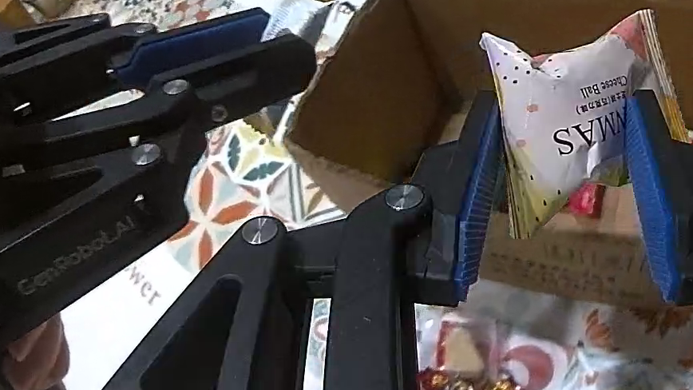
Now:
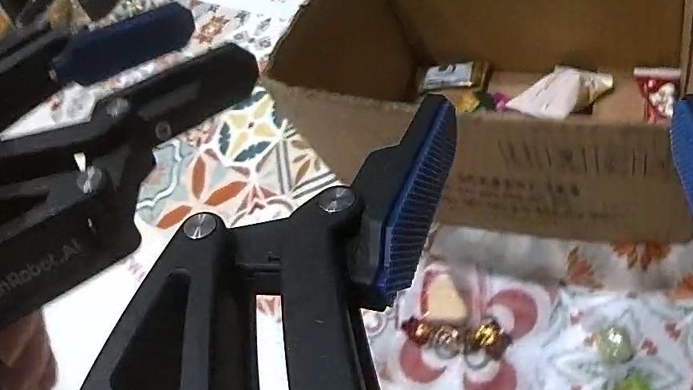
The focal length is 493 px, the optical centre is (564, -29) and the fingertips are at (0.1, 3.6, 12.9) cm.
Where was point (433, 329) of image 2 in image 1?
[448, 381]
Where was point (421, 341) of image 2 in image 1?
out of view
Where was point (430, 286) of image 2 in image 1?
[448, 338]
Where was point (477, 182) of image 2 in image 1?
[503, 235]
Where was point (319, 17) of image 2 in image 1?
[346, 65]
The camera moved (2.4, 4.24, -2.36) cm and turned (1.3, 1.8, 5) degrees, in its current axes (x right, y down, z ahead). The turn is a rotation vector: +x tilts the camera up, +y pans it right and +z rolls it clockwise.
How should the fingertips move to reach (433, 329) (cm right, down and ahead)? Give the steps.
Match in image 1: (448, 381)
Lens distortion: too large to triangulate
Depth ≈ 22.8 cm
Right of the camera ≈ -7.8 cm
Down from the camera ≈ 21.2 cm
From the fingertips = (right, down, depth) − fingertips = (-7.8, 21.2, 22.8) − (0.1, 3.6, 12.9) = (-7.9, 17.6, 9.9) cm
Between the fingers? no
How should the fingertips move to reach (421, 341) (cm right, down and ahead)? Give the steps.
Match in image 1: out of view, so can't triangulate
Depth ≈ 22.5 cm
Right of the camera ≈ -8.6 cm
Down from the camera ≈ 22.1 cm
From the fingertips = (right, down, depth) − fingertips = (-8.6, 22.1, 22.5) − (0.1, 3.6, 12.9) = (-8.7, 18.5, 9.6) cm
Between the fingers? no
